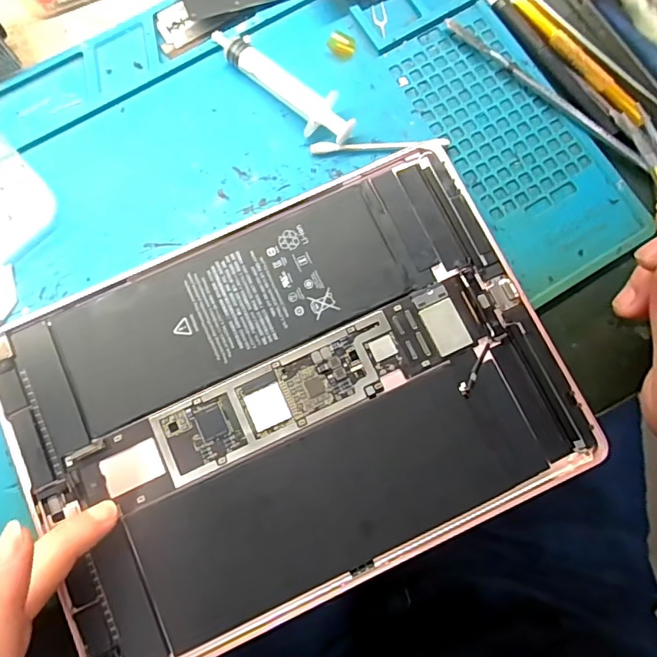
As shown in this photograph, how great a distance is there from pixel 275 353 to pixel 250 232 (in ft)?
0.205

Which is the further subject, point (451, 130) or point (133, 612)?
point (451, 130)

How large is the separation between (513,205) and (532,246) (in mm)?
24

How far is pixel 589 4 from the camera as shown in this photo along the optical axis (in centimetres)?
26.0

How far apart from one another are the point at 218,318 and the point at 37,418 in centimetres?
9.7

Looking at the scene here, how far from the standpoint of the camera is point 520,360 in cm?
23.9

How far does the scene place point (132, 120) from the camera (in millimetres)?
245

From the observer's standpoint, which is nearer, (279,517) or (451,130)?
(279,517)

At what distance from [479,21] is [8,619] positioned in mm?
344

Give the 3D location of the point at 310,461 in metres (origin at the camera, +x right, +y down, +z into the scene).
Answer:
(-0.009, 0.062, 0.230)

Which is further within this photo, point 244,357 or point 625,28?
point 625,28

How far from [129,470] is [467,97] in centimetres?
25.8

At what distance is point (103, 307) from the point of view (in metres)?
0.229

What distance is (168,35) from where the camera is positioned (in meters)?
0.248

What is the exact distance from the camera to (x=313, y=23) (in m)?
0.258

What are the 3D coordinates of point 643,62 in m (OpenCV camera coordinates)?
(0.170, -0.145, 0.261)

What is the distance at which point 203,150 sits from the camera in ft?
0.806

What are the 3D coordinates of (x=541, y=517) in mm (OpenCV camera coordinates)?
(191, 169, 464)

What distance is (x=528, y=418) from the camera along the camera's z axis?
0.235m

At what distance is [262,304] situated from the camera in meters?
0.235

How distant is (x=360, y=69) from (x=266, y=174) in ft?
0.261
